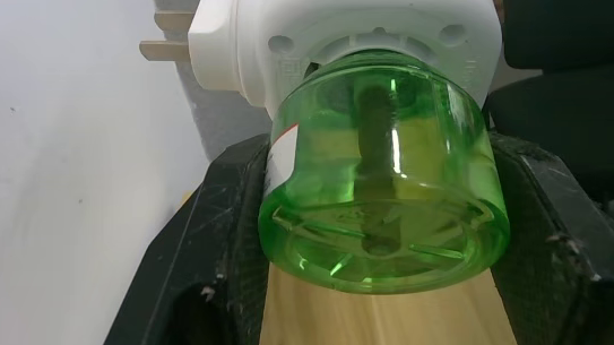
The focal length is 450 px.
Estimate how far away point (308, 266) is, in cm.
7.8
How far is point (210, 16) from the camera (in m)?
0.13
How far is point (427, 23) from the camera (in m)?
0.09
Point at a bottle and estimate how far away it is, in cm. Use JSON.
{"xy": [385, 201], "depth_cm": 6.4}
